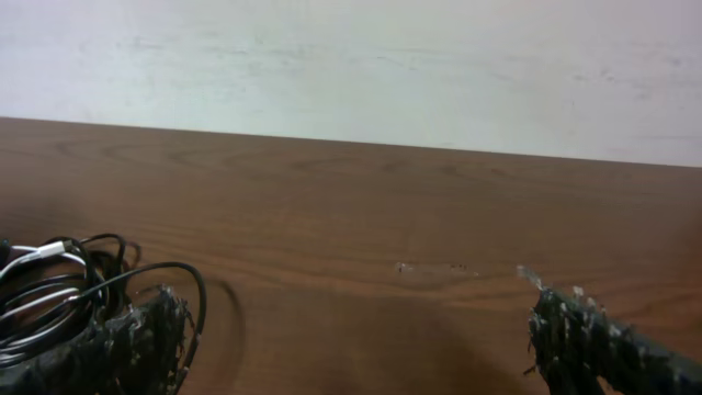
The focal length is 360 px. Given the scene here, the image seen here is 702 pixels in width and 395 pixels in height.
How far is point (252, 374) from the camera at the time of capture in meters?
0.25

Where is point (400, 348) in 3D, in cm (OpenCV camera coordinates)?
(4.2, 11.9, 27.7)

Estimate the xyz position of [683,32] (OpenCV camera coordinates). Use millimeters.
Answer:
(466, -226, 490)

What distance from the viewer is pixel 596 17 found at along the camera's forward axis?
491mm

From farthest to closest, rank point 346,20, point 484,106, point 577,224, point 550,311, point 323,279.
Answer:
point 484,106 > point 346,20 > point 577,224 > point 323,279 > point 550,311

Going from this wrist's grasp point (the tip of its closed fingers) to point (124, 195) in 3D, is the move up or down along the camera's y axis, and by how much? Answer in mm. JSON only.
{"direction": "up", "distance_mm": 34}

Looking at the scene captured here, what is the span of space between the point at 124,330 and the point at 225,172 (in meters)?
0.46

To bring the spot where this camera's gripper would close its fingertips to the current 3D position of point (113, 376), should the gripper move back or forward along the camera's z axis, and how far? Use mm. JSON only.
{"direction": "back", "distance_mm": 24}

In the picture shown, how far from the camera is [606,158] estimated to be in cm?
58.6

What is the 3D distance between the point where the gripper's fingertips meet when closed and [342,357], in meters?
0.20

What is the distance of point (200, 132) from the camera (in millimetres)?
632

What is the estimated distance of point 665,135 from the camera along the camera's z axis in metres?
0.56

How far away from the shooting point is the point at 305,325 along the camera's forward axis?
29.2 cm

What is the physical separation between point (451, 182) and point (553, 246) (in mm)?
161

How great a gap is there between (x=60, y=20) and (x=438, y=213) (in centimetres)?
66.4

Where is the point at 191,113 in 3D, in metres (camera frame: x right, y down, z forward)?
(-0.275, -0.145, 0.625)

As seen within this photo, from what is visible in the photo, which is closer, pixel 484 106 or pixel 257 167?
pixel 257 167

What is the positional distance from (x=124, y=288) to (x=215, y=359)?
0.12 meters

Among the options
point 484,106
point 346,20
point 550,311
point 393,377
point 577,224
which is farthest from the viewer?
point 484,106

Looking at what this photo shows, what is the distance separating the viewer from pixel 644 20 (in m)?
0.49

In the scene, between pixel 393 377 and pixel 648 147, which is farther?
pixel 648 147

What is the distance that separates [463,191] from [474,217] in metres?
0.06

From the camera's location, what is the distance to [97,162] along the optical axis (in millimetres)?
520

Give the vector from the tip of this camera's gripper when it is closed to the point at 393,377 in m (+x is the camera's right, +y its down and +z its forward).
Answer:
(0.033, 0.097, 0.161)

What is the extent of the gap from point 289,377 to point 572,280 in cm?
28.3

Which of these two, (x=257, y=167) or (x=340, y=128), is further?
(x=340, y=128)

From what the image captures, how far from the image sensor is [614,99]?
0.54 m
